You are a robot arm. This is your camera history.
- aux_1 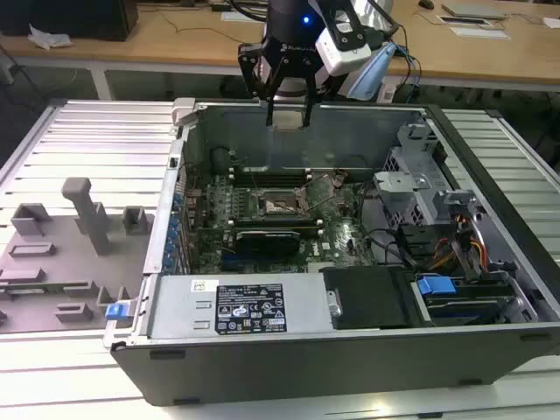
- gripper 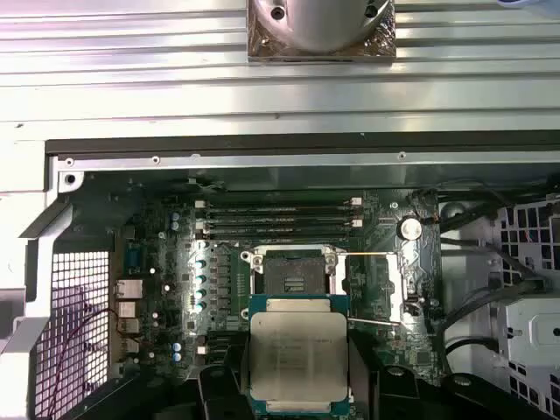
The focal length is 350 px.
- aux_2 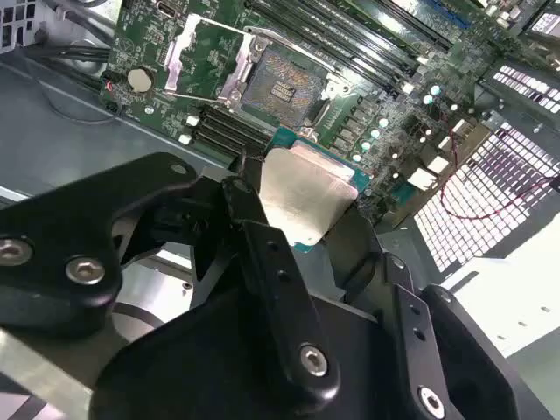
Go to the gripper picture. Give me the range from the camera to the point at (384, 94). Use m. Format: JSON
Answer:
{"answer_m": 0.373}
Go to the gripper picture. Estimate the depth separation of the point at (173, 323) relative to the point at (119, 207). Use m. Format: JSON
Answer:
{"answer_m": 0.064}
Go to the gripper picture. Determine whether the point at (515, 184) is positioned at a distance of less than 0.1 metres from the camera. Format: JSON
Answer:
{"answer": false}
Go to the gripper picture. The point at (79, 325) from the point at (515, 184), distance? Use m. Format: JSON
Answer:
{"answer_m": 0.400}
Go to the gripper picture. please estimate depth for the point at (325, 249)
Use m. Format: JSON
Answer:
{"answer_m": 0.335}
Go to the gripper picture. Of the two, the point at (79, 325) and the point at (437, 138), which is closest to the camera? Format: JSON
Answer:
{"answer": "point at (437, 138)"}
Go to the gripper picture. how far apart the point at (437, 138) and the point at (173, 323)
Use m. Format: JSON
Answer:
{"answer_m": 0.278}
